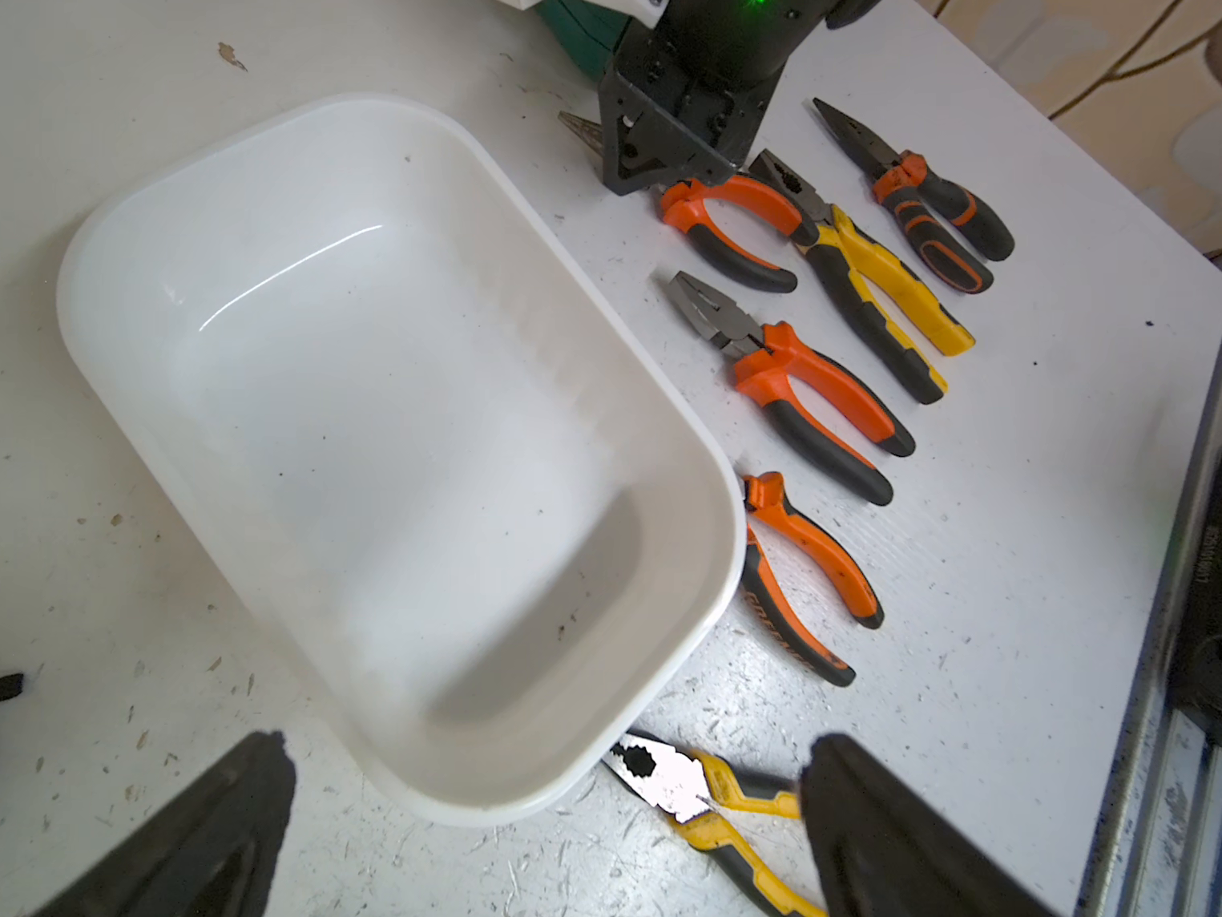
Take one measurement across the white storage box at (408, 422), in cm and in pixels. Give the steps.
True size ≈ 25.5 cm
Endpoints: (214, 149), (625, 728)
Apparent size = √((625 - 214)² + (728 - 149)²) = 710 px
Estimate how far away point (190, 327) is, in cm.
24.2
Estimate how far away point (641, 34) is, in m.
0.236
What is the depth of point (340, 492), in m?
0.239
